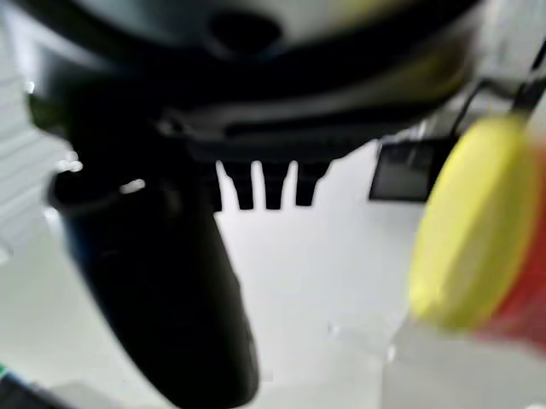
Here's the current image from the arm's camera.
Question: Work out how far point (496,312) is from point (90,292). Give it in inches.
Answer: Best guess: 4.4 inches.

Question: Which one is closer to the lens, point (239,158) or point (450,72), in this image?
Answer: That would be point (450,72).

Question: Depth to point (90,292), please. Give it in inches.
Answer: Approximately 2.6 inches.

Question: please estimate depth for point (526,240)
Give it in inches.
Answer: Roughly 2.7 inches.

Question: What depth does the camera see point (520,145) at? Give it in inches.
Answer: I'd estimate 2.9 inches.

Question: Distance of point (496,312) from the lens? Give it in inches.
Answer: Somewhere near 2.9 inches.

